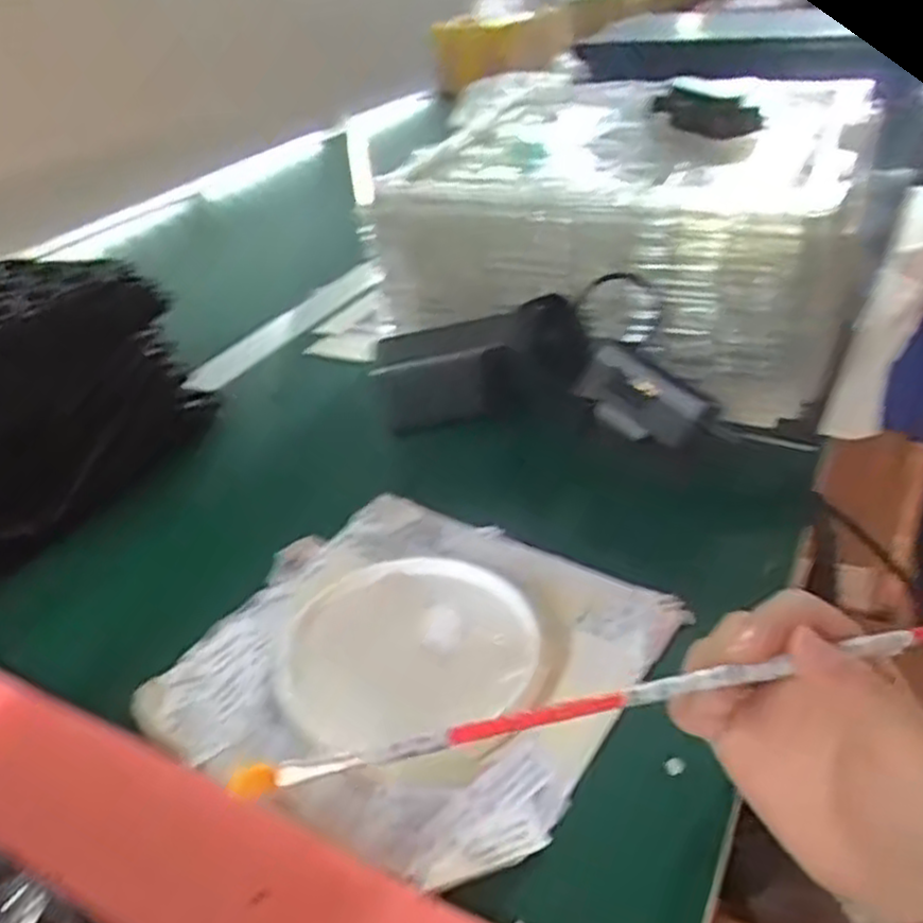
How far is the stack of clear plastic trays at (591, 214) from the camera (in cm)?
67.7
